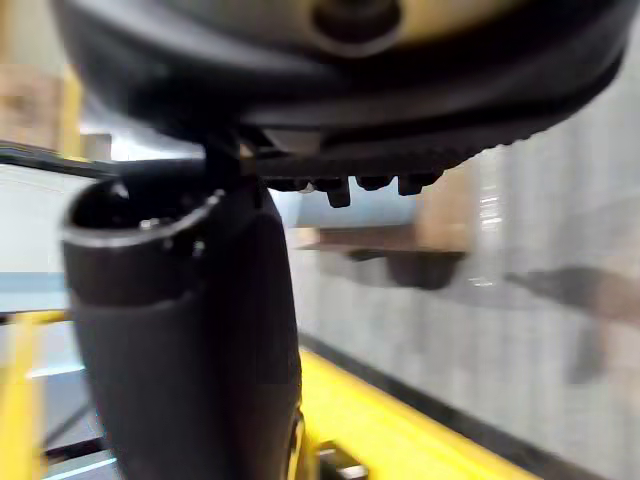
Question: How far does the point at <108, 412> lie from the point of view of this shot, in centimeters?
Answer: approximately 4.7 centimeters

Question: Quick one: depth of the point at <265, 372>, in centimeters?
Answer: approximately 6.3 centimeters

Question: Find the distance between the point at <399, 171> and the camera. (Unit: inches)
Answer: approximately 2.9 inches

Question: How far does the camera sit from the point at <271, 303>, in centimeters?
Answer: approximately 6.4 centimeters

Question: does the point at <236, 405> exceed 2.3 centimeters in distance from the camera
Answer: yes

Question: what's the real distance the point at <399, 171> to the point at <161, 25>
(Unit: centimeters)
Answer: approximately 5.4 centimeters

